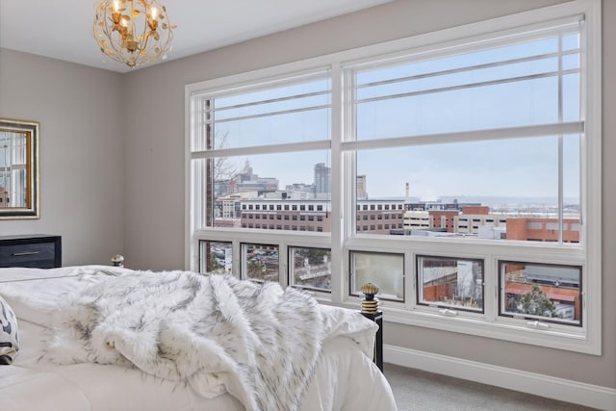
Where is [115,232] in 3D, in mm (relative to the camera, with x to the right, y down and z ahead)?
(-2159, 302, 5543)

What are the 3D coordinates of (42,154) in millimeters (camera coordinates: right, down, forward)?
(-2641, -508, 4934)

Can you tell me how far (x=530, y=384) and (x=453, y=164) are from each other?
1.48m

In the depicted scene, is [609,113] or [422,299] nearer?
[609,113]

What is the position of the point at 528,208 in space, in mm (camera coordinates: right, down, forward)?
(1391, 18, 3119)

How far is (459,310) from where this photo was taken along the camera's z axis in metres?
3.38

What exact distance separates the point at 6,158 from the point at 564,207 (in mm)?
4757

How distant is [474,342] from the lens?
10.8ft

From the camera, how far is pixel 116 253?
5.57 meters

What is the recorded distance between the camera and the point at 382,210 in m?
3.74

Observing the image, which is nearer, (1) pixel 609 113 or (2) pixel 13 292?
(2) pixel 13 292

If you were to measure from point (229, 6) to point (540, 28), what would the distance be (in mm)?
2159

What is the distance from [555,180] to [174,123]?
3.58m

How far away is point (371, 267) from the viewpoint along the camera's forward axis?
3775mm

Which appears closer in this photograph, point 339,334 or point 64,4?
point 339,334

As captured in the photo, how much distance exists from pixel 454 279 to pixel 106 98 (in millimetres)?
4176

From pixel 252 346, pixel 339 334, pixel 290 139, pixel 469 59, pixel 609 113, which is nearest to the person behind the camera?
pixel 252 346

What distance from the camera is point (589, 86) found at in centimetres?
283

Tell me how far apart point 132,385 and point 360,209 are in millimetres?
2655

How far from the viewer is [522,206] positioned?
3.14 meters

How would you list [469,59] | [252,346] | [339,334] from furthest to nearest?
1. [469,59]
2. [339,334]
3. [252,346]

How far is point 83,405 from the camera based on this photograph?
1.31 metres

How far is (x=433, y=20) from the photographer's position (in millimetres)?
3402
